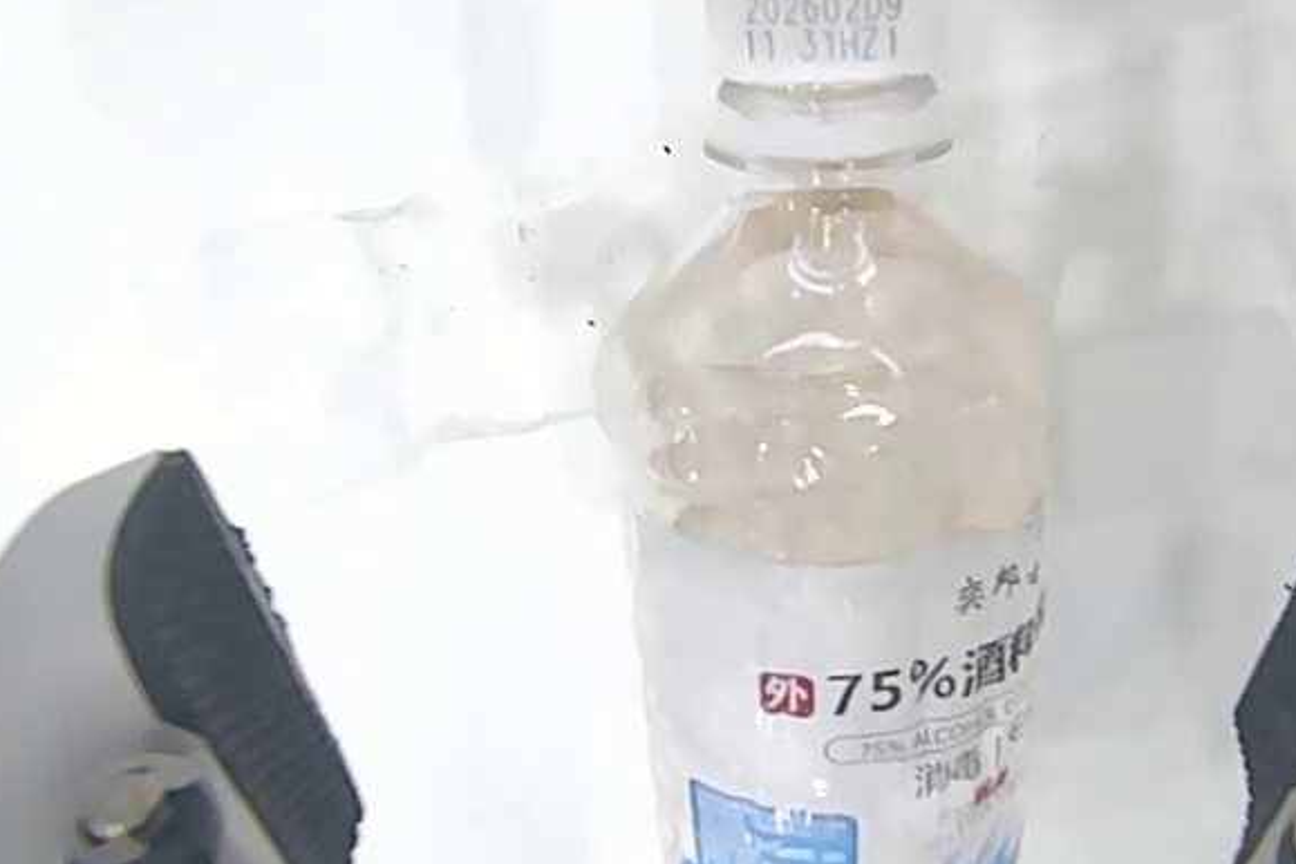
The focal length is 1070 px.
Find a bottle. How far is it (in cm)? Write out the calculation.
Location: (822, 408)
Endpoints: (637, 529), (1042, 520)
Apparent span = √((1042 − 637)² + (529 − 520)²) = 405 px
True span ≈ 5.4 cm
Distance from the camera = focal length × true span ÷ apparent span = 1070 × 5.4 ÷ 405 = 14.3 cm
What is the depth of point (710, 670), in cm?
14.7
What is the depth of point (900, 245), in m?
0.135
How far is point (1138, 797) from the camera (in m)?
0.238
